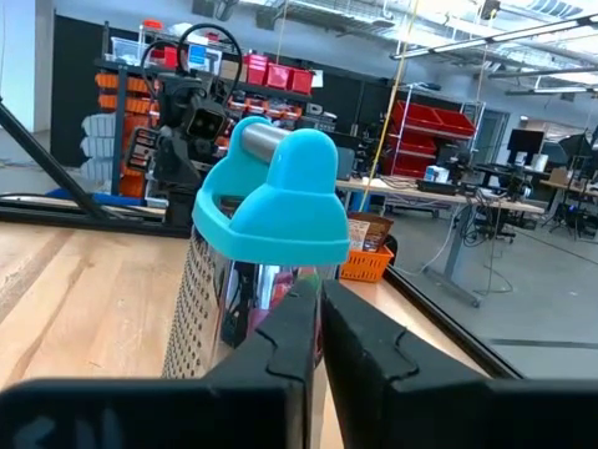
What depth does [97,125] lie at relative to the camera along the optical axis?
253.9cm

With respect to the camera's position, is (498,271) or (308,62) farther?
(308,62)

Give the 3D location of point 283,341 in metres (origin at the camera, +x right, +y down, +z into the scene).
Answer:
(-0.003, 0.020, 0.070)

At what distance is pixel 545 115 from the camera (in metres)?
5.299

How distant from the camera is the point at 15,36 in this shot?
3.807m

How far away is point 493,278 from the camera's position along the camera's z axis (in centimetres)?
355.6

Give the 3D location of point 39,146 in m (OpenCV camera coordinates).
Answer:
(-0.424, -0.127, 0.631)

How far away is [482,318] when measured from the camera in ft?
8.880

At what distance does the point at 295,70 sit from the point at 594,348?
2501mm

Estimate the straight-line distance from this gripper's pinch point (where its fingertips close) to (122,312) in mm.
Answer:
414

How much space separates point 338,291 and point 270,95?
7.507 ft

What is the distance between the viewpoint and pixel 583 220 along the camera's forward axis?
5446 millimetres

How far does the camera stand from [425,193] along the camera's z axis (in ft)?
8.537

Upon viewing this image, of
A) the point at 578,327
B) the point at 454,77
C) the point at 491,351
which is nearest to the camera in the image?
the point at 491,351

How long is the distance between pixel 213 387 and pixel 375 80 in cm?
530.0

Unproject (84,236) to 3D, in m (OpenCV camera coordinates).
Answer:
(-0.362, 0.020, 0.655)

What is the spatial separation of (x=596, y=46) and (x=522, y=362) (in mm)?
4471

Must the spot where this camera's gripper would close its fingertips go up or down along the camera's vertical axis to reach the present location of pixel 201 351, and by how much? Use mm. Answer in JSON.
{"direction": "down", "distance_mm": 52}

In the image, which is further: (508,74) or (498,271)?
(508,74)

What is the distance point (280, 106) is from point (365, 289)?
71.95 inches

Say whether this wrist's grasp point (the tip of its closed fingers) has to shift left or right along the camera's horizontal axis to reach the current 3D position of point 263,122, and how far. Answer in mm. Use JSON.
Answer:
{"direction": "left", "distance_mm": 29}

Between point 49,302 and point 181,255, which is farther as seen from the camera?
point 181,255

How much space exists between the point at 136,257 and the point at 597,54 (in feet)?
19.925

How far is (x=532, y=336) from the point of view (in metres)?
2.596

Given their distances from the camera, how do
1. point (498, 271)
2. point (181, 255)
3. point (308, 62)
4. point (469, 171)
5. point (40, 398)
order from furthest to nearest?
point (308, 62) > point (498, 271) > point (469, 171) > point (181, 255) > point (40, 398)

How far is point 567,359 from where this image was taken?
2.383 meters

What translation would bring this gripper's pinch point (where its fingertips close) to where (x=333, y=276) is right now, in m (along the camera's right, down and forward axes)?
(0.015, 0.010, 0.121)
